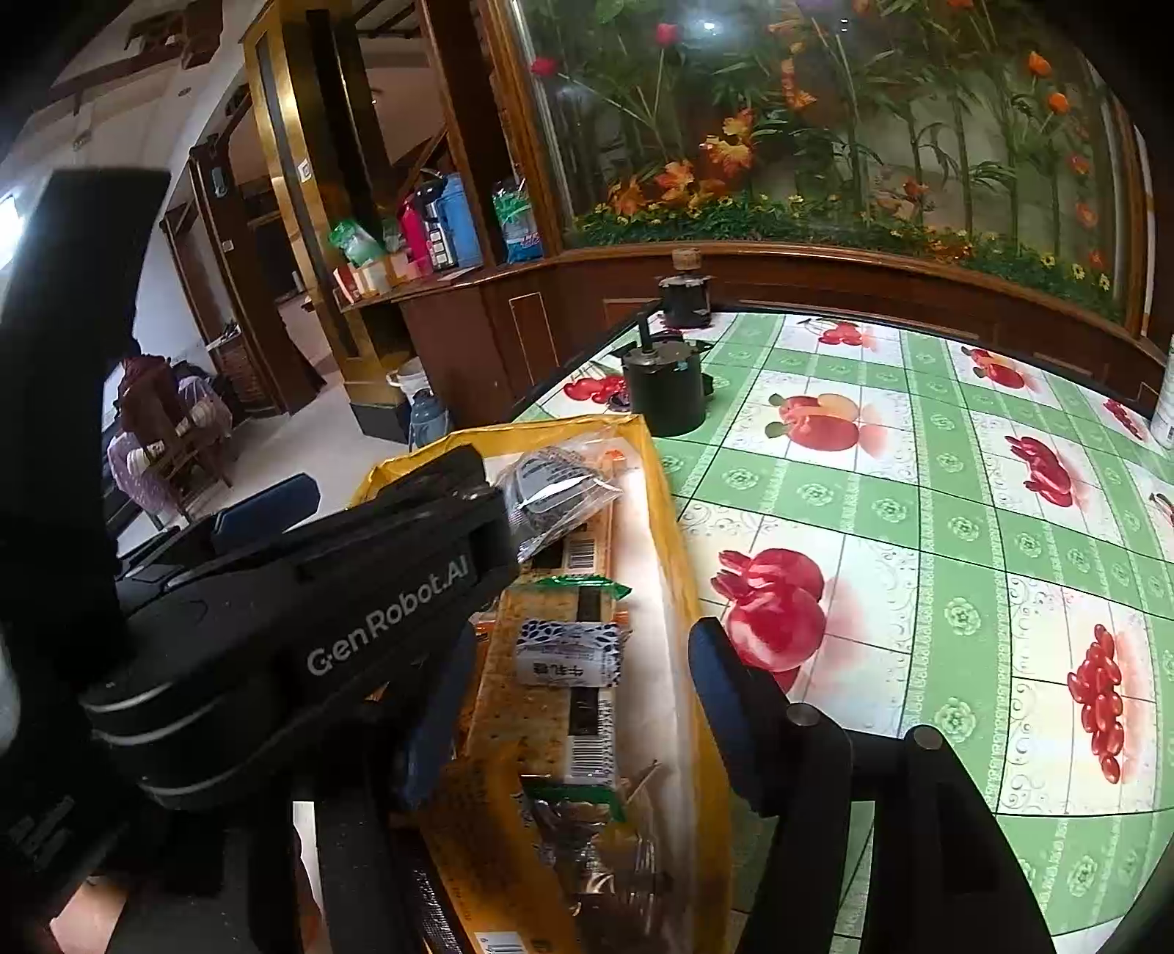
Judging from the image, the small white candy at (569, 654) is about 3.4 cm long.
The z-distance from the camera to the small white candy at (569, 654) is 13.6 cm.
